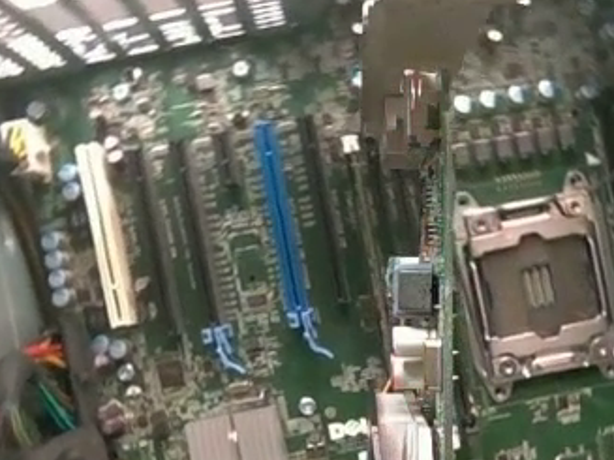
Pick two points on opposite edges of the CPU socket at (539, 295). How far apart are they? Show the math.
Physical size ≈ 8.4 cm
Endpoints: (522, 201), (554, 373)
Apparent size = sqrt((554 - 522)^2 + (373 - 201)^2) = 175 px
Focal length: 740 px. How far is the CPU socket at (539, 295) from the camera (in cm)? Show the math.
Distance from the camera = focal length * physical size / apparent size = 740 * 8.4 / 175 = 35.5 cm
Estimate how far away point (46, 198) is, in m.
0.35
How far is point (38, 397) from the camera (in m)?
0.31
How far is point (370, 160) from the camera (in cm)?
35.3
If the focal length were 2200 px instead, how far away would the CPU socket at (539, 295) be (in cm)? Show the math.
Distance from the camera = focal length * physical size / apparent size = 2200 * 8.4 / 175 = 105.6 cm
